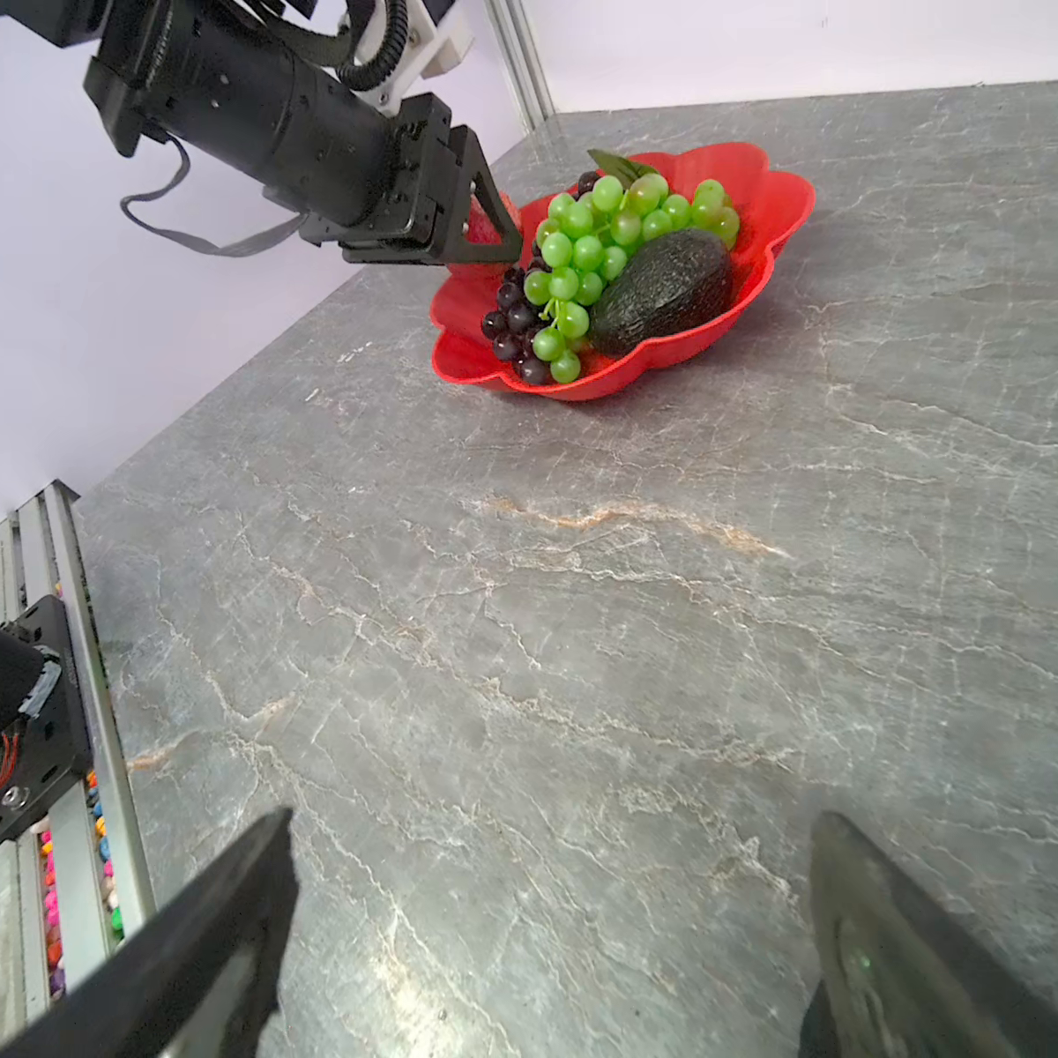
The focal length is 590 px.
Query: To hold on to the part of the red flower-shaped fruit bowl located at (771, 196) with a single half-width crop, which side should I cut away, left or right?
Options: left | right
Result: left
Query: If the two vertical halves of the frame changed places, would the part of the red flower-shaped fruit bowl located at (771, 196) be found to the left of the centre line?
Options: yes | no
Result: yes
